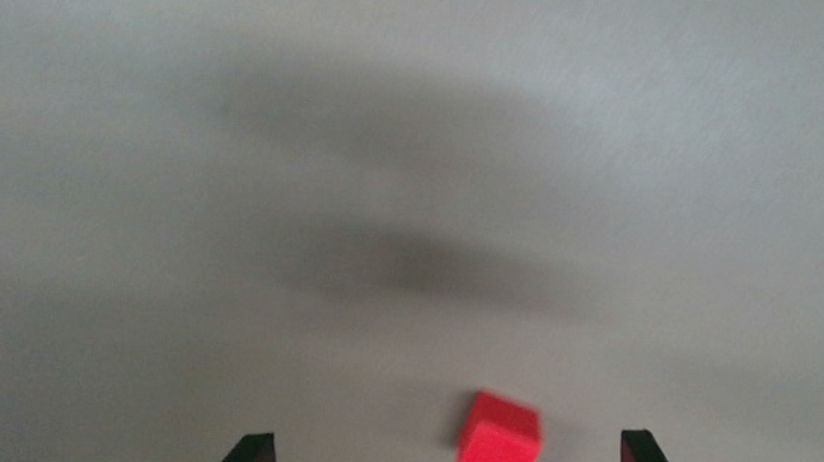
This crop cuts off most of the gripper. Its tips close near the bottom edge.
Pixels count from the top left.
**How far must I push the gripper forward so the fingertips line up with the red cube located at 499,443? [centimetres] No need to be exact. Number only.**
12

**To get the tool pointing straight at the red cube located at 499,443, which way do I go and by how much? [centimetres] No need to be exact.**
2 right; 6 down

